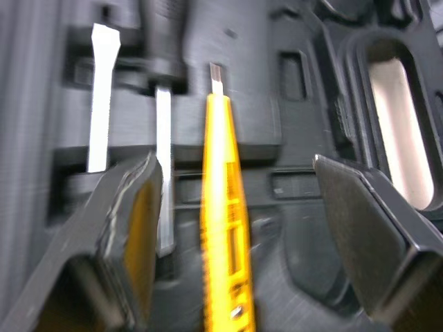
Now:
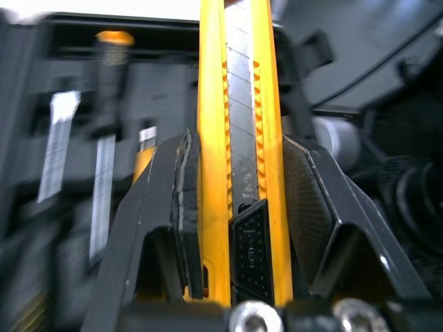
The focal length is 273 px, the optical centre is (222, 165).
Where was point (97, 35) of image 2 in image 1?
out of view
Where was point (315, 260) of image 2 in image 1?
on the gripper
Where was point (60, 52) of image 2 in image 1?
out of view
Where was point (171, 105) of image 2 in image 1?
[243, 45]
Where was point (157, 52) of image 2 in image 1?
out of view
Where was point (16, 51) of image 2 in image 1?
out of view
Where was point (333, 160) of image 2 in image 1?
on the gripper
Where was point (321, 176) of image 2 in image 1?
on the gripper
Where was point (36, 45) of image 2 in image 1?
out of view
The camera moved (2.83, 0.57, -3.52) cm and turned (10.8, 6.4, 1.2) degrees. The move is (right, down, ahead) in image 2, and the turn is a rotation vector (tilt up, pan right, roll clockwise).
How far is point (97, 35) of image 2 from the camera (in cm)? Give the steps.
In image 1: out of view, so can't triangulate
Estimated depth ≈ 18.9 cm
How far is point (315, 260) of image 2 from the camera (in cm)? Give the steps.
In image 1: it moves with the camera, so can't triangulate
Estimated depth ≈ 6.6 cm
